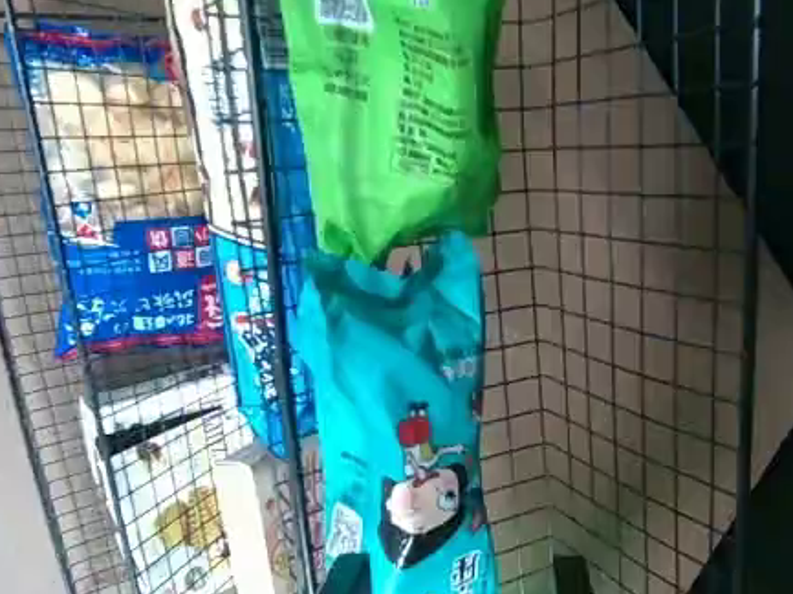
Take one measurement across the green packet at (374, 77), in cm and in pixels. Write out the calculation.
Real size ≈ 4.4 cm
Edge pixels: (292, 77), (491, 77)
Size in pixels = 491 - 292 = 199 px
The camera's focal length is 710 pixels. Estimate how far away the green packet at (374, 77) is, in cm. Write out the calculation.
Distance = focal length × real size / size in pixels = 710 × 4.4 / 199 = 15.7 cm
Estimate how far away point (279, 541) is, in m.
0.37
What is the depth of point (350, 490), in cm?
18.8
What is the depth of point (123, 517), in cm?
45.4
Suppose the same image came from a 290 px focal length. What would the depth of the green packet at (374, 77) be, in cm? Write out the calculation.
Distance = focal length × real size / size in pixels = 290 × 4.4 / 199 = 6.4 cm
